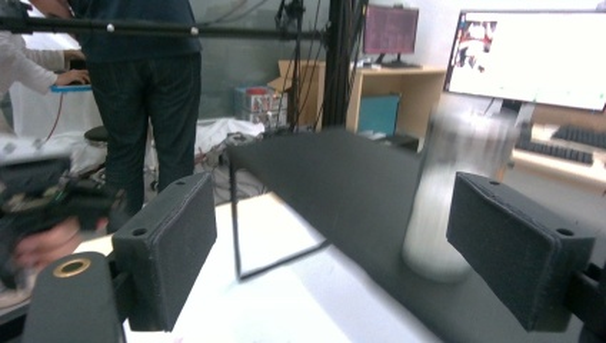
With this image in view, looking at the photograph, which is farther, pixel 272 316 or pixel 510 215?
pixel 272 316

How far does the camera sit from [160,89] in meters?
1.11

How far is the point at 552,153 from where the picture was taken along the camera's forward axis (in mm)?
1202

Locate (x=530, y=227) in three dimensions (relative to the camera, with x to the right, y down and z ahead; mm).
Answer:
(49, 12, 67)

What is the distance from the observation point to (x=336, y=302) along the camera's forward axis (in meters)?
0.45

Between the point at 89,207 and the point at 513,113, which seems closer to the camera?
the point at 89,207

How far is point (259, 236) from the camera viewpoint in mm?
574

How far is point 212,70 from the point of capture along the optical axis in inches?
133.63

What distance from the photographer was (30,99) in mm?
1766

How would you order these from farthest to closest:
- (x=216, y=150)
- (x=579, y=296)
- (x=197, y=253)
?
(x=216, y=150) → (x=197, y=253) → (x=579, y=296)

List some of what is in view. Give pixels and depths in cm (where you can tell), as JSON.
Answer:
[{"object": "person", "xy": [143, 79], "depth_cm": 108.2}, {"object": "jar", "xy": [433, 216]}]

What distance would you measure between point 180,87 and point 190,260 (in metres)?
1.18

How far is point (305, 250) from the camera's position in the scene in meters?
0.54

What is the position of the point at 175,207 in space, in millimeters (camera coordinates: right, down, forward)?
(-31, 9, 76)

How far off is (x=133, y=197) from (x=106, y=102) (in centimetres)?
41.7

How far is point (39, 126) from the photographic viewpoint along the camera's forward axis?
6.011 ft

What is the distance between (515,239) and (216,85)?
368.3 centimetres

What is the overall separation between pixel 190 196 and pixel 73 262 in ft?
0.09
